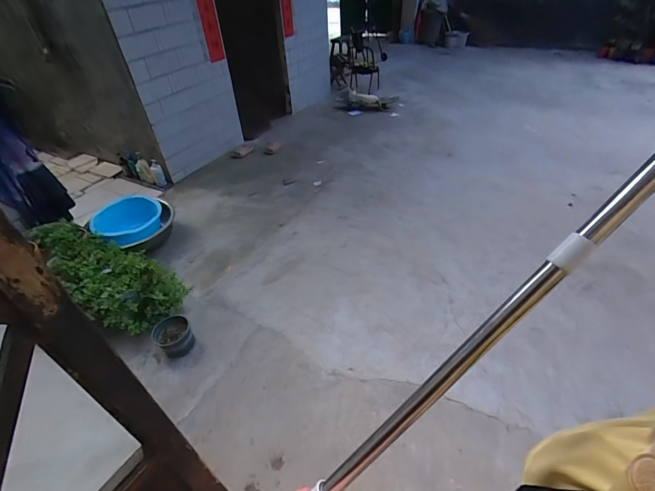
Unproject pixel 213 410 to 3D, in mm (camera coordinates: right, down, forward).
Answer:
(-409, 592, 1223)

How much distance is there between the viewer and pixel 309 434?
1.19 m

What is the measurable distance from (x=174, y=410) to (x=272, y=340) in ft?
1.55

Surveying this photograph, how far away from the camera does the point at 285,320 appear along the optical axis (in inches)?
63.01

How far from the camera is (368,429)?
47.21 inches

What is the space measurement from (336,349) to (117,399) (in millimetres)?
1027

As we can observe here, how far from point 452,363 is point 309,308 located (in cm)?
133.0

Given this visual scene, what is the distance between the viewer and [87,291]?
1.51m

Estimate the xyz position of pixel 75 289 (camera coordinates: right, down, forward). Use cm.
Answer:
(-113.6, 20.1, 154.0)

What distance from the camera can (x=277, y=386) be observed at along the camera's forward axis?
4.271 ft

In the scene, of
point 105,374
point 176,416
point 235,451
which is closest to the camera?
point 105,374

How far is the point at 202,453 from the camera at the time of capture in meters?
1.13

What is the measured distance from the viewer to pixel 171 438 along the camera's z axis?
63.7cm

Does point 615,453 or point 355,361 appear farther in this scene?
point 355,361

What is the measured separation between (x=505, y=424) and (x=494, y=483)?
19.9 cm

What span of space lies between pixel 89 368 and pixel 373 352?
1.13m

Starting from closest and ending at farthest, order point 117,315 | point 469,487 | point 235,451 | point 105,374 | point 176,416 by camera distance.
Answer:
1. point 105,374
2. point 469,487
3. point 235,451
4. point 176,416
5. point 117,315

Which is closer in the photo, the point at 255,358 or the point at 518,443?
the point at 518,443

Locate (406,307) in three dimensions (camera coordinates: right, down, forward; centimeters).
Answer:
(37.5, 29.5, 162.5)

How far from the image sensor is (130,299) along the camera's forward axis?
1.55 meters

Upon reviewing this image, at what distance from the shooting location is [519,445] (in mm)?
1110

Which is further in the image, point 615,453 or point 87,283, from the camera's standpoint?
point 87,283

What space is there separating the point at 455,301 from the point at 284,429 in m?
0.95
